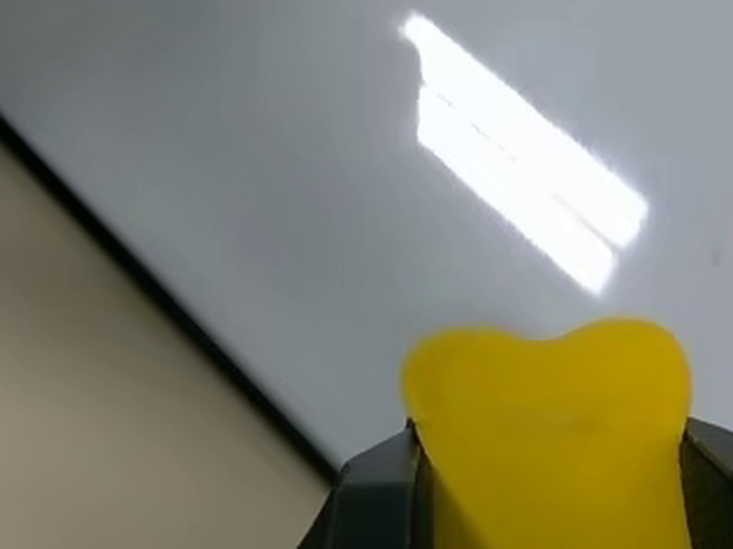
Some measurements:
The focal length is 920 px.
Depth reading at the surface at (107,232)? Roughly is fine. 19 cm.
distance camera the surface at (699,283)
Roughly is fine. 16 cm.
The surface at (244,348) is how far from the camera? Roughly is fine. 18 cm.
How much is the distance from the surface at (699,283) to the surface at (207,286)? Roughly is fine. 9 cm.
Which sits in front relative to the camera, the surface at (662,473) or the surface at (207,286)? The surface at (662,473).
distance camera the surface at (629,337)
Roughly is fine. 10 cm.
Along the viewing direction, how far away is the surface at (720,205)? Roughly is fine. 16 cm.
